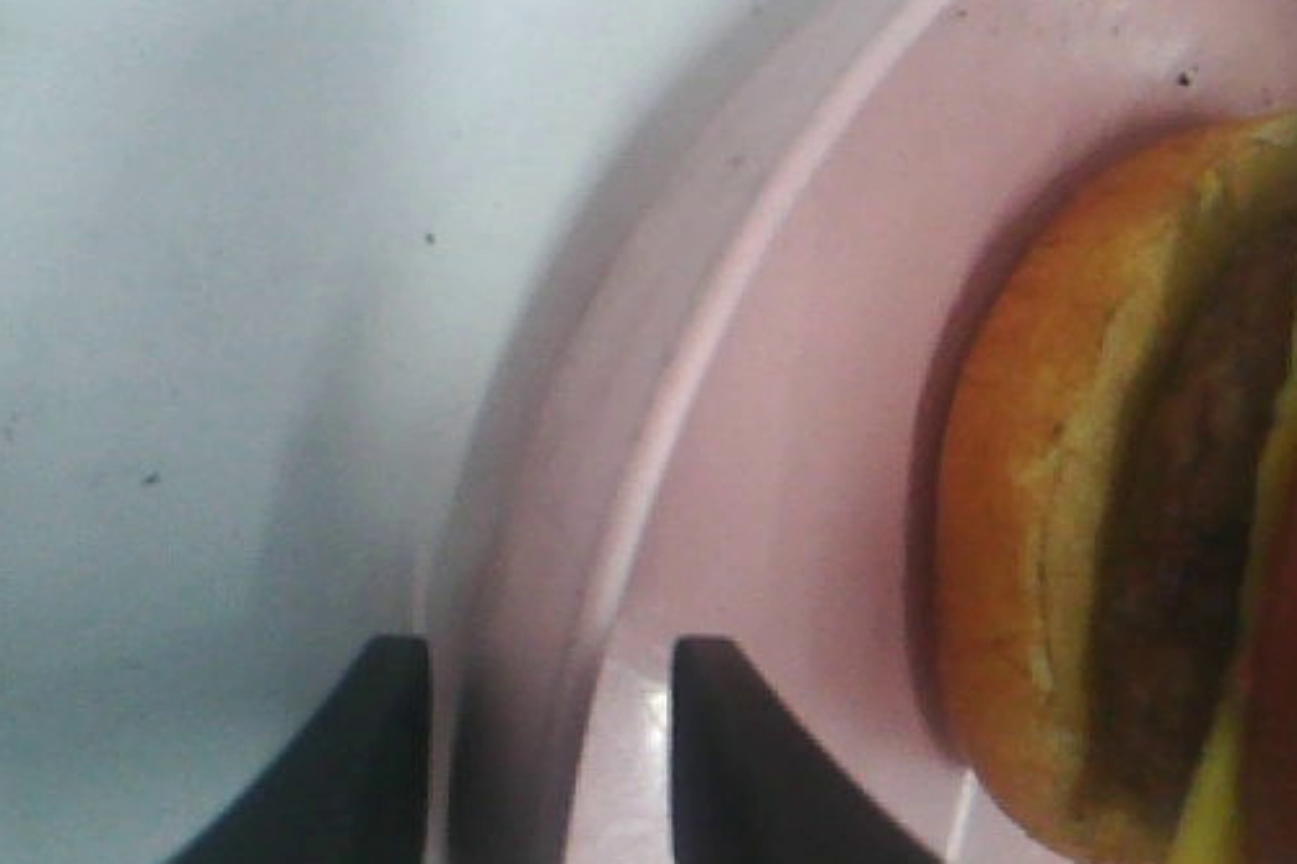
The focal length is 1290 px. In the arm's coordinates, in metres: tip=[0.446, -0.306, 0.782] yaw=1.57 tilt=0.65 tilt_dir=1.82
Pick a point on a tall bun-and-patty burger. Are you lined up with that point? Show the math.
Tall bun-and-patty burger: at (1178, 548)
Spot straight below the gripper: (439, 657)
Error right in the image ≈ 0.075 m
Error up in the image ≈ 0.008 m
Image right, in the arm's axes = (cos(yaw), sin(yaw)) = (cos(1.57), sin(1.57)) = (0.001, 1.000)
Image up, in the arm's axes = (-sin(yaw), cos(yaw)) = (-1.000, 0.001)
Move = error right · image right + error up · image up = 0.075 · (0.001, 1.000) + 0.008 · (-1.000, 0.001) = (-0.008, 0.075) m
Goal = tip + move = (0.446, -0.306) + (-0.008, 0.075) = (0.438, -0.231) m
Length of the move = √((-0.008)² + 0.075²) = 0.075 m
Lined up (within 0.02 m)? 0.075 ≥ 0.02, so no
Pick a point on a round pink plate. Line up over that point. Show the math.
Round pink plate: at (763, 470)
Spot straight below the gripper: (439, 657)
Error right in the image ≈ 0.045 m
Error up in the image ≈ 0.014 m
Image right, in the arm's axes = (cos(yaw), sin(yaw)) = (cos(1.57), sin(1.57)) = (0.001, 1.000)
Image up, in the arm's axes = (-sin(yaw), cos(yaw)) = (-1.000, 0.001)
Move = error right · image right + error up · image up = 0.045 · (0.001, 1.000) + 0.014 · (-1.000, 0.001) = (-0.014, 0.045) m
Goal = tip + move = (0.446, -0.306) + (-0.014, 0.045) = (0.432, -0.261) m
Length of the move = √((-0.014)² + 0.045²) = 0.047 m
Lined up to begin with (within 0.02 m)? 0.047 ≥ 0.02, so no
